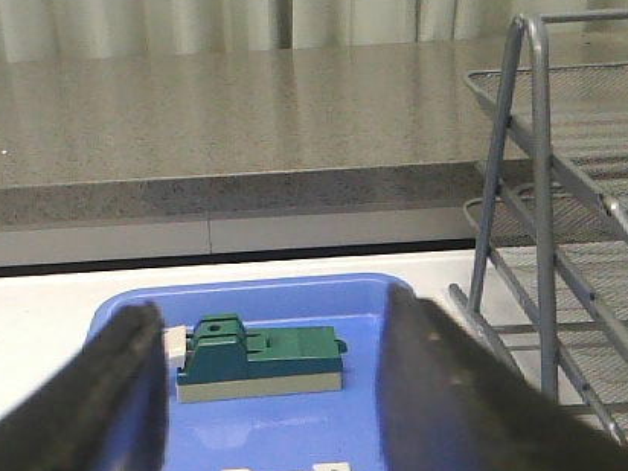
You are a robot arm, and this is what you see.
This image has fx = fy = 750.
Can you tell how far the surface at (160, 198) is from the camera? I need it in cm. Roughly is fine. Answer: 72 centimetres
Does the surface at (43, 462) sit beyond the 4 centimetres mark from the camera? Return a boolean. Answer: true
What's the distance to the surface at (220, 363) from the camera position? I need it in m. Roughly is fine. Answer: 0.54 metres
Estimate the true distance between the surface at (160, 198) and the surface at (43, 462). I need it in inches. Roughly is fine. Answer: 26 inches
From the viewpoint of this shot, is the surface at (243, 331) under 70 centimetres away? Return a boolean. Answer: true
